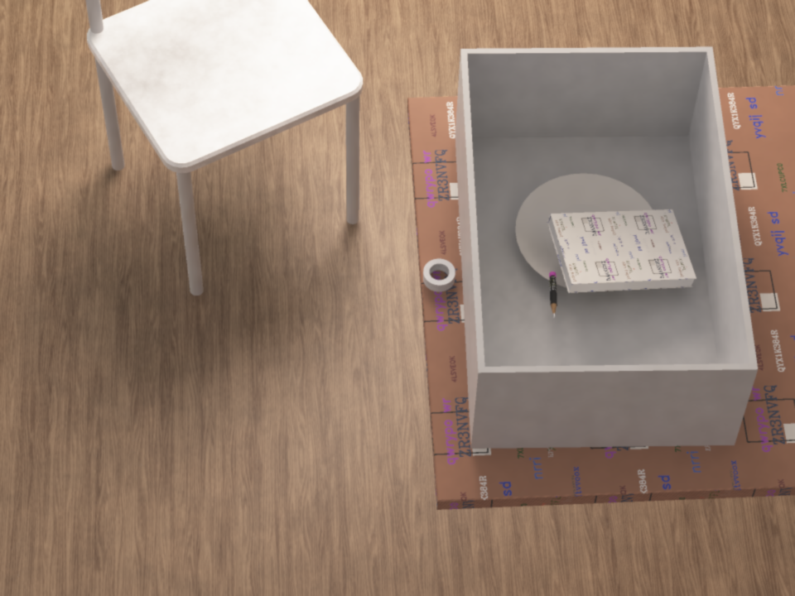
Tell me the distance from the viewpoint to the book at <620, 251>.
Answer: Roughly 327 cm.
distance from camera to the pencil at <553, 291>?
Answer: Roughly 326 cm.
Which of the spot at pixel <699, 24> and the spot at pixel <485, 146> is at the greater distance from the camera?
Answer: The spot at pixel <699, 24>.
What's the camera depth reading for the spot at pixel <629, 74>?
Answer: Roughly 334 cm.
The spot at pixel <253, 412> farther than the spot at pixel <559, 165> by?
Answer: Roughly 82 cm.
